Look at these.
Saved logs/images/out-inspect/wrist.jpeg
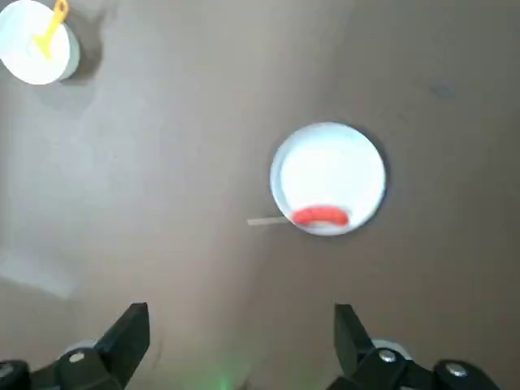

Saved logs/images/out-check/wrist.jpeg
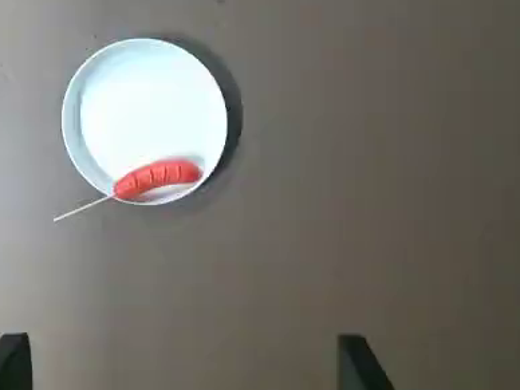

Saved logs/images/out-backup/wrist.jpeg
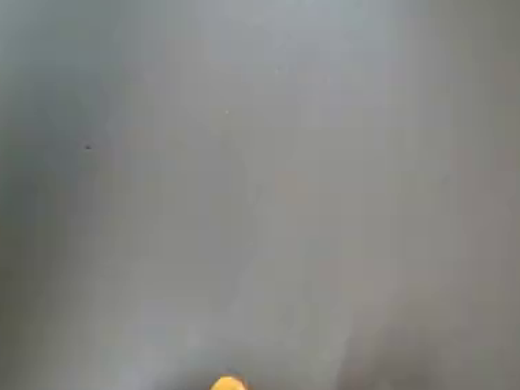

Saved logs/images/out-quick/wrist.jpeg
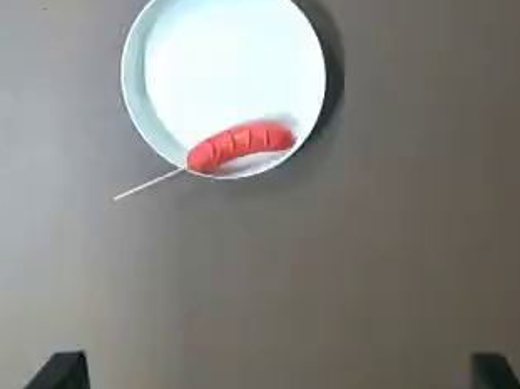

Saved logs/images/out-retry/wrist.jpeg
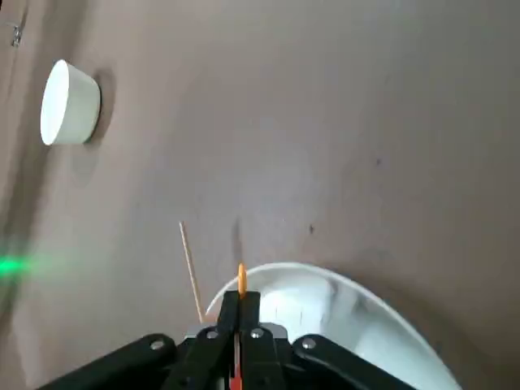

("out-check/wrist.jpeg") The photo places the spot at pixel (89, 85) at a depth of 0.563 m.
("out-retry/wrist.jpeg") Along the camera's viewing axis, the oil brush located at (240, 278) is 0.154 m out.
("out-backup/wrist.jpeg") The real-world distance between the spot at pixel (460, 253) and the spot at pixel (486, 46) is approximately 0.086 m.
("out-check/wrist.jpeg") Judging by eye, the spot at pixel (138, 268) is 0.620 m from the camera.
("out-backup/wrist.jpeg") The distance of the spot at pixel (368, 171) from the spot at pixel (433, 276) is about 0.050 m.
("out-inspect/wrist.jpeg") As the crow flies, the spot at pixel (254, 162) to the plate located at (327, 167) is 0.125 m.
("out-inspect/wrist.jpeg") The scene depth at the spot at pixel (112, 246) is 0.607 m.
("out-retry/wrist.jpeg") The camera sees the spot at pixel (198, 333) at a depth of 0.110 m.
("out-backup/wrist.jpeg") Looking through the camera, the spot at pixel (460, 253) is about 0.196 m away.
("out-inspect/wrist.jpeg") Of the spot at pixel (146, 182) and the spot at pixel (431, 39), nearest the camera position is the spot at pixel (431, 39).
